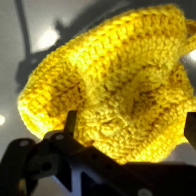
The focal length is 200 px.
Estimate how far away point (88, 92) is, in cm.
16.7
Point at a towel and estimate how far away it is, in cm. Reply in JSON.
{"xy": [123, 81], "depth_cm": 16.2}
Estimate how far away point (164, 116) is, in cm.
17.9
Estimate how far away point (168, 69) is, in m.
0.17
